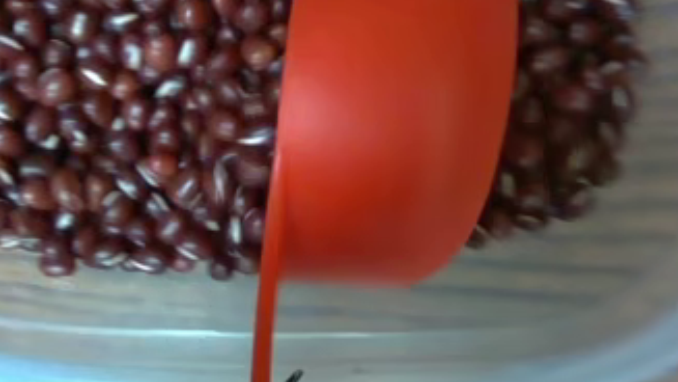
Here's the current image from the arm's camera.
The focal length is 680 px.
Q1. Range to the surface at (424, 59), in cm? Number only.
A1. 9.8

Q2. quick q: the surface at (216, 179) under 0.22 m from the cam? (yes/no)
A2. yes

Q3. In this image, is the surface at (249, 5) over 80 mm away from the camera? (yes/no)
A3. yes

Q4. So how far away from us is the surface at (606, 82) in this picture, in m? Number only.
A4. 0.124

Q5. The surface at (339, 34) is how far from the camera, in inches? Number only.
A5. 3.8

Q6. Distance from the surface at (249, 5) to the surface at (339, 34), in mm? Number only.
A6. 37

